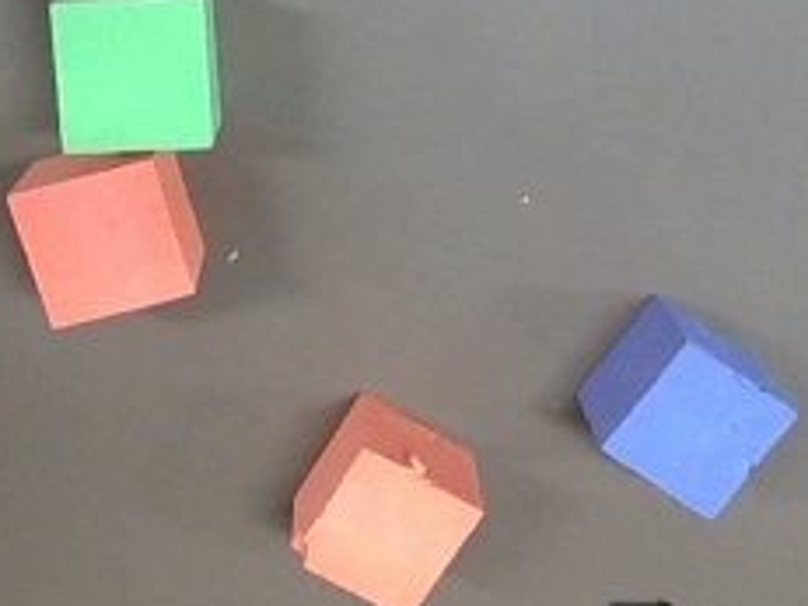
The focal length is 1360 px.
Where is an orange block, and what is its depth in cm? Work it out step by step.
Position in the image: (390, 509)
Opposite edges: (341, 585), (433, 432)
Apparent span = sqrt((433 - 341)^2 + (585 - 432)^2) = 179 px
True span: about 7.7 cm
Distance from the camera = focal length * true span / apparent span = 1360 * 7.7 / 179 = 58.5 cm
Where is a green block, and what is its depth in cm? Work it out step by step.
Position in the image: (134, 54)
Opposite edges: (56, 75), (213, 68)
Apparent span = sqrt((213 - 56)^2 + (75 - 68)^2) = 157 px
True span: about 6.1 cm
Distance from the camera = focal length * true span / apparent span = 1360 * 6.1 / 157 = 52.8 cm
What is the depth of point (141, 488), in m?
0.63
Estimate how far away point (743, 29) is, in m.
0.57
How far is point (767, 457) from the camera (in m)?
0.61
